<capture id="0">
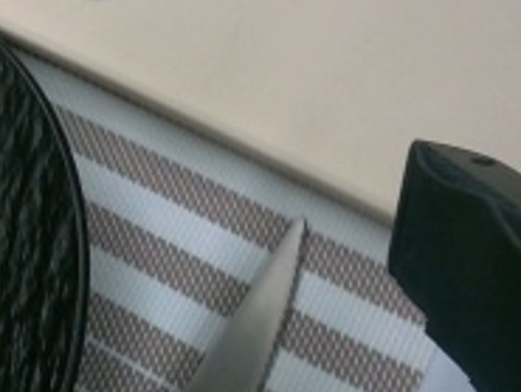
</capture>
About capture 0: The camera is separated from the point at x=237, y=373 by 6 inches.
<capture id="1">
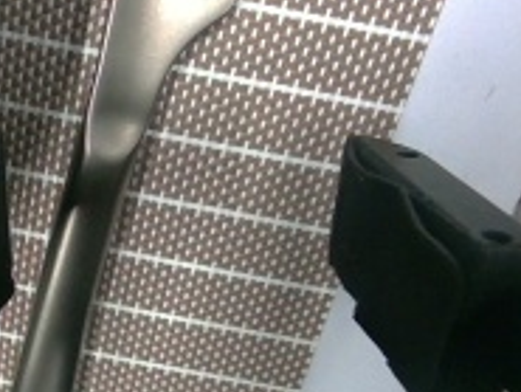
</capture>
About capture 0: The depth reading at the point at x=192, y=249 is 7 inches.
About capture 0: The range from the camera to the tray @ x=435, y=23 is 8 inches.
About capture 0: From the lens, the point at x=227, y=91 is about 8 inches away.
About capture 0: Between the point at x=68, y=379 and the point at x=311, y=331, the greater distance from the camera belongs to the point at x=311, y=331.
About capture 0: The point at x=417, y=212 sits 4 inches from the camera.
